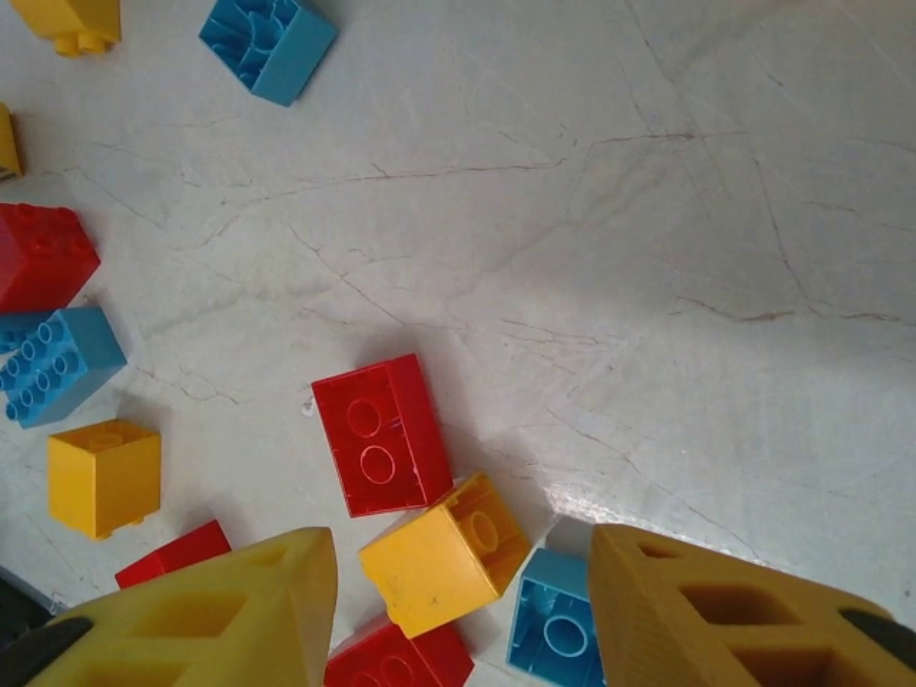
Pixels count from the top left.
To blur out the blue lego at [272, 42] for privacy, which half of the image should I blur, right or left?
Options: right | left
left
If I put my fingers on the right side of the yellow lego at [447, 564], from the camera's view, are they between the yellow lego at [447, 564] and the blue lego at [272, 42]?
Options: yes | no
no
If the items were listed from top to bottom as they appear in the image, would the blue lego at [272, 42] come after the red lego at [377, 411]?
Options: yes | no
no
